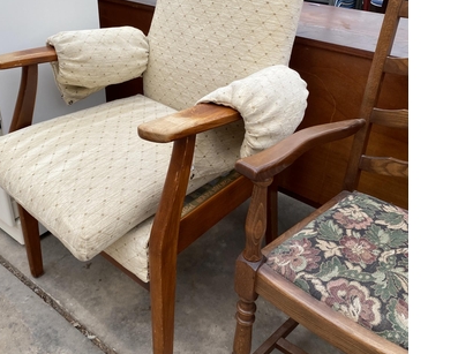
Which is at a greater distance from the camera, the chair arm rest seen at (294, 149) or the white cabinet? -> white cabinet
